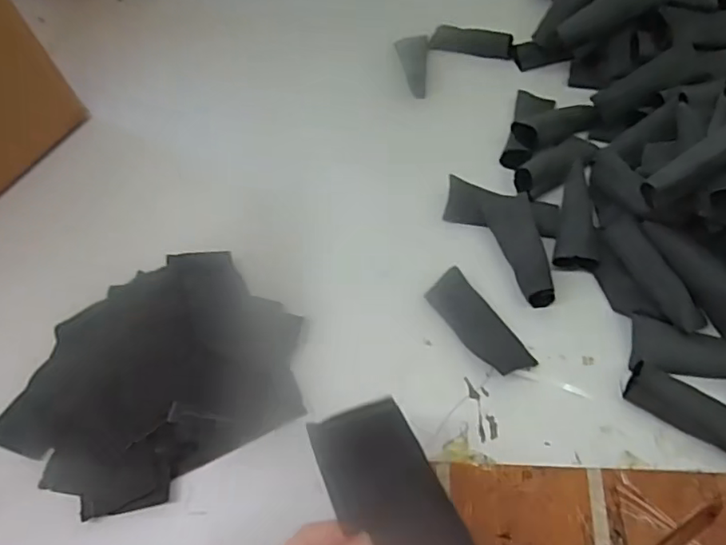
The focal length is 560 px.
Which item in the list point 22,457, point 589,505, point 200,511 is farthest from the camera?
point 22,457

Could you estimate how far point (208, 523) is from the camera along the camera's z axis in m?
0.395

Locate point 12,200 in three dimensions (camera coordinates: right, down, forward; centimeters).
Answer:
(-35.4, -7.2, 61.0)

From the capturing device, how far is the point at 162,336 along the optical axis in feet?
1.514

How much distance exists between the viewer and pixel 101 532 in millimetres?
400

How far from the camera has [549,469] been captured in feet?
1.207

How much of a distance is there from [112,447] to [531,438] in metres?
0.299

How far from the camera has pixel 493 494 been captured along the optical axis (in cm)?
36.4

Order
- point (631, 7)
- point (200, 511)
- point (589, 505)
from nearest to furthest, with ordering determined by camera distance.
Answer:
1. point (589, 505)
2. point (200, 511)
3. point (631, 7)

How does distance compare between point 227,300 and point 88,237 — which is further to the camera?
point 88,237

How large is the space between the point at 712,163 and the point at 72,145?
635 mm

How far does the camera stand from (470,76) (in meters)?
0.661

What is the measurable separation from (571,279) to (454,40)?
363 millimetres

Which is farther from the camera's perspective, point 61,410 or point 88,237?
point 88,237

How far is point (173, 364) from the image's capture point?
447 millimetres

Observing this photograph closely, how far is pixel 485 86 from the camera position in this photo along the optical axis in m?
0.655

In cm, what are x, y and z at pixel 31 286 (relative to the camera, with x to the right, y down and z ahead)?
(-29.1, 1.3, 52.7)

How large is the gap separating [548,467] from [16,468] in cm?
38.5

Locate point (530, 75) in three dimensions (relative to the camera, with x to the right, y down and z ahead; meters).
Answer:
(0.194, -0.226, 0.636)

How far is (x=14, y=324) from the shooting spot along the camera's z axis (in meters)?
0.505

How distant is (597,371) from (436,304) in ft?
0.450

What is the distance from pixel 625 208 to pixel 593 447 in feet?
0.628

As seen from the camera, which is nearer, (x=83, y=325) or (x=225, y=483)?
(x=225, y=483)
